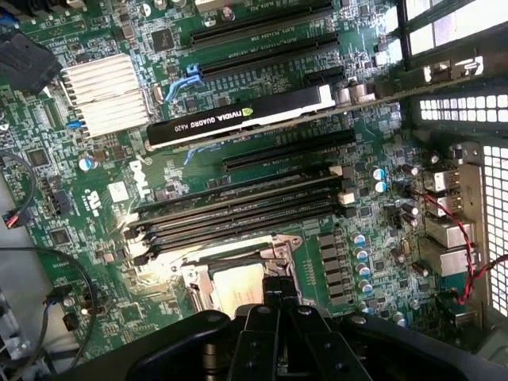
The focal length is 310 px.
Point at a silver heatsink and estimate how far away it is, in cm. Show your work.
Pixel: (107, 94)
Edges: (96, 60), (115, 132)
Apparent size = √((115 - 96)² + (132 - 60)²) = 74 px
Real size ≈ 4.5 cm
Depth = focal length × real size / apparent size = 310 × 4.5 / 74 = 18.9 cm
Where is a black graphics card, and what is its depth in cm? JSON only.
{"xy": [237, 122], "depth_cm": 14.4}
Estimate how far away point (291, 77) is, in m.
0.206
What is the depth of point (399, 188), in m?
0.221
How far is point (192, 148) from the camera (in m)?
0.145
